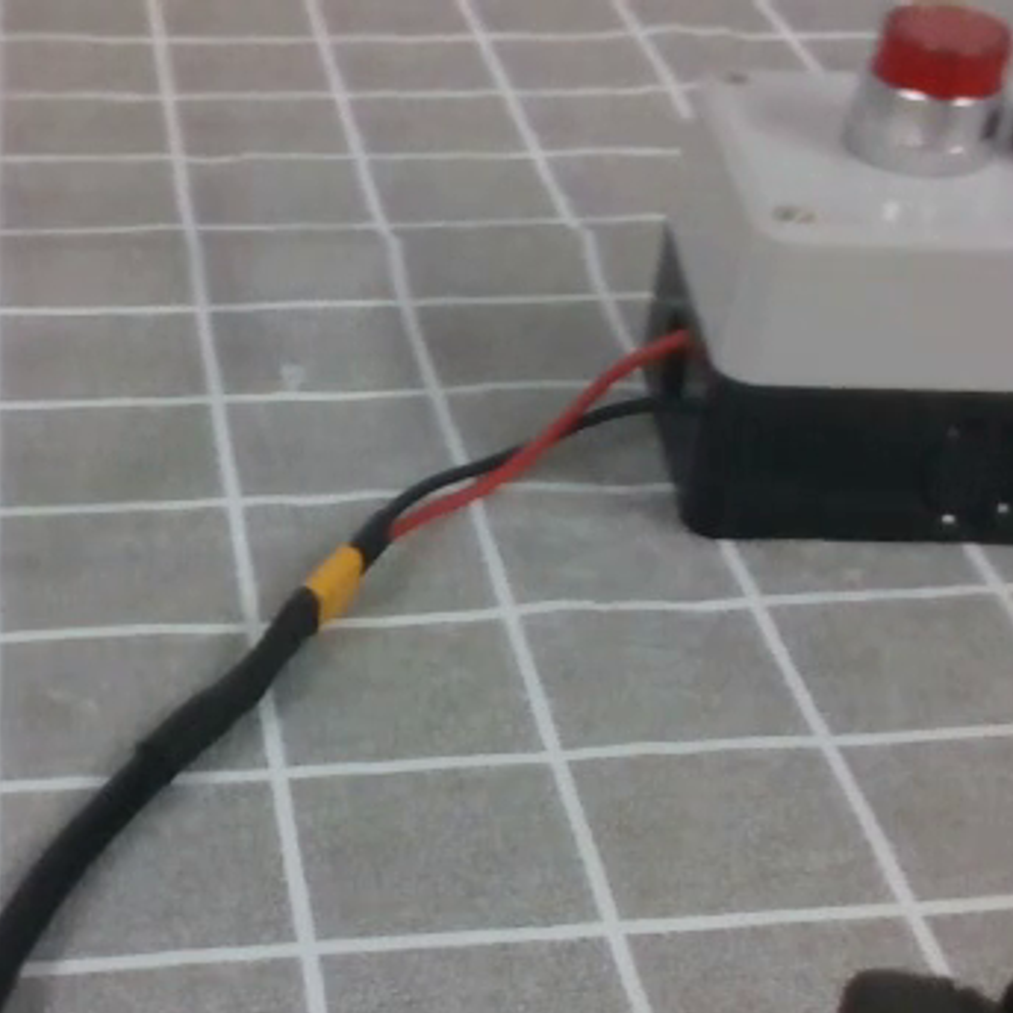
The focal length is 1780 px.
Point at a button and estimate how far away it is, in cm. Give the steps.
Location: (940, 57)
Edge pixels: (864, 78), (1001, 101)
Size in the image = √((1001 − 864)² + (101 − 78)²) = 139 px
Real size ≈ 2.4 cm
Depth = focal length × real size / size in the image = 1780 × 2.4 / 139 = 30.7 cm
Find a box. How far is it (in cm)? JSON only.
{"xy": [964, 284], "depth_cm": 32.2}
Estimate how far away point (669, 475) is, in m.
0.374
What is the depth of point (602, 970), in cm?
27.6
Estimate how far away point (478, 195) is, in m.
0.471
